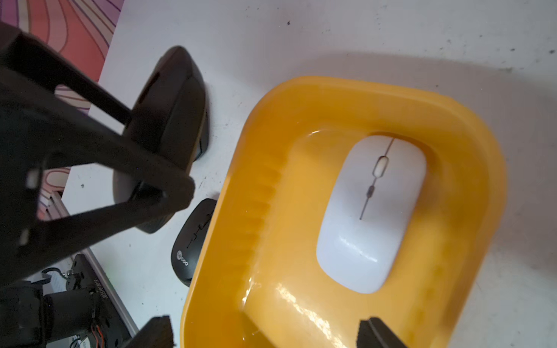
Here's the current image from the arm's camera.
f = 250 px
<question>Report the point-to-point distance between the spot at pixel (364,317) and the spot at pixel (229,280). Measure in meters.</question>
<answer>roughly 0.121 meters</answer>
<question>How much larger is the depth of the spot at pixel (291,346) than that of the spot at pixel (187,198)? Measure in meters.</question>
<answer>roughly 0.095 meters</answer>
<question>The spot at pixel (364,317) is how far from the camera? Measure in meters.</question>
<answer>roughly 0.197 meters</answer>
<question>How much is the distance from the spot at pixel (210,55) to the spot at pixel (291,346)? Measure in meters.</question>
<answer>roughly 0.333 meters</answer>
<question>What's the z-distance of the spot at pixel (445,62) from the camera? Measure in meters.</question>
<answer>roughly 0.202 meters</answer>
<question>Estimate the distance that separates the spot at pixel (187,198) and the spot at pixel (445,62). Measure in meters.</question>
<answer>roughly 0.210 meters</answer>
